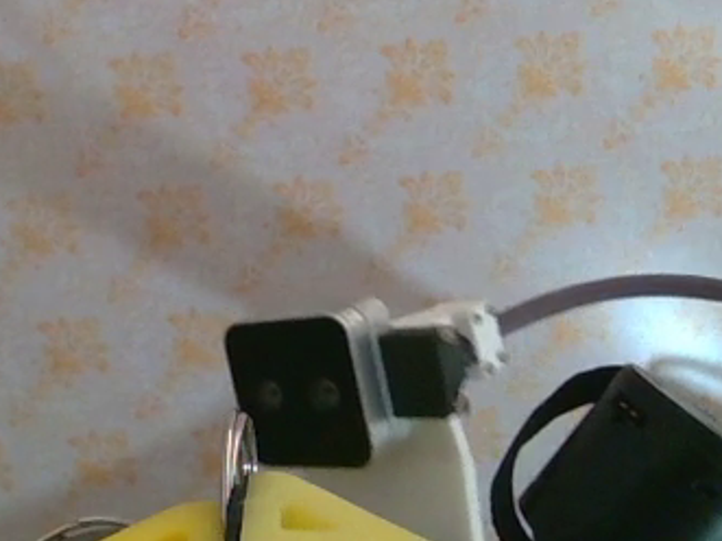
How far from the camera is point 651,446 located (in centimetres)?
27.2

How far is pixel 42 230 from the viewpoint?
585 millimetres

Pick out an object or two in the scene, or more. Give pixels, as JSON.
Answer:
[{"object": "thin silvery keyring", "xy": [238, 463]}]

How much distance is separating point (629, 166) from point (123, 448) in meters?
0.427

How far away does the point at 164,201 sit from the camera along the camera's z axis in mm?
596

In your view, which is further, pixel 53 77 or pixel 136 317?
pixel 136 317

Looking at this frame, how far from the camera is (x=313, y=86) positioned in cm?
59.1

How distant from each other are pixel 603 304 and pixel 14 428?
0.452 m

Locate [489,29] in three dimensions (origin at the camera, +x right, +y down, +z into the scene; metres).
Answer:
(0.087, -0.167, 0.601)

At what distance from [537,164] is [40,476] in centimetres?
43.7

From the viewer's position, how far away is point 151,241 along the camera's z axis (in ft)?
1.976

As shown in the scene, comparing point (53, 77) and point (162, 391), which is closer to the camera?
point (53, 77)

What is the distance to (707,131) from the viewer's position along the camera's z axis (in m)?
0.652

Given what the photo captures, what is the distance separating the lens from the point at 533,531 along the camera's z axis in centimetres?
28.6

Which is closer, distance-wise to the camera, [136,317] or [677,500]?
[677,500]

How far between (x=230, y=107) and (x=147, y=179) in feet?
0.254

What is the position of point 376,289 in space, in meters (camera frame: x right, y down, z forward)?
(0.009, 0.013, 0.645)

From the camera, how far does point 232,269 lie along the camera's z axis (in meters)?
0.619
